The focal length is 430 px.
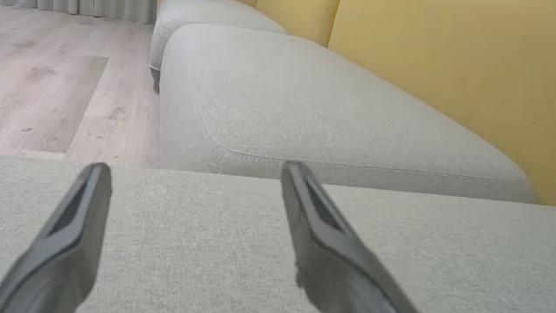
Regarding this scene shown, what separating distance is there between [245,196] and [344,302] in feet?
1.07

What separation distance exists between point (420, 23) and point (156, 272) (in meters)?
1.08

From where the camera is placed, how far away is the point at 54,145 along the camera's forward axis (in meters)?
1.17

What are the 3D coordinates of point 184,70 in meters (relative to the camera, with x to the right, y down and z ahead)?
(-0.216, -0.200, 0.974)

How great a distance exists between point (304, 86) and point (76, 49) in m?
1.82

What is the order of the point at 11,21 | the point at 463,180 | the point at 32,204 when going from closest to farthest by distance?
1. the point at 32,204
2. the point at 463,180
3. the point at 11,21

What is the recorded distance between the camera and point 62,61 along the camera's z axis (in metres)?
1.92

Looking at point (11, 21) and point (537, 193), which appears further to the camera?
point (11, 21)

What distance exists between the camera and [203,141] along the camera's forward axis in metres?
0.64

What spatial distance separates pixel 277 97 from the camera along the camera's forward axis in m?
0.76

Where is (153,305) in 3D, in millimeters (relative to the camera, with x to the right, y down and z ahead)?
(-72, 87, 243)

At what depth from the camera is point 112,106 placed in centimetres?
154.3

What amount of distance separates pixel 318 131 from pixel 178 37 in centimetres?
83.9

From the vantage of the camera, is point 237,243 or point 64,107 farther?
point 64,107

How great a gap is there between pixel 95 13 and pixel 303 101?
3.09 m

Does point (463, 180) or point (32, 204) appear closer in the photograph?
point (32, 204)

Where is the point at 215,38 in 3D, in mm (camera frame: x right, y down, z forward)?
(-177, -338, 1210)

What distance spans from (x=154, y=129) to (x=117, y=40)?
1454 millimetres

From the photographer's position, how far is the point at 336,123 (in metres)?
0.71

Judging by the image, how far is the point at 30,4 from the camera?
3.06m

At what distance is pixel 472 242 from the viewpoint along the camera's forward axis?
400 millimetres

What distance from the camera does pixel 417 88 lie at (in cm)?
113.7

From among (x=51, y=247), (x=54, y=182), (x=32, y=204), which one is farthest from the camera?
(x=54, y=182)
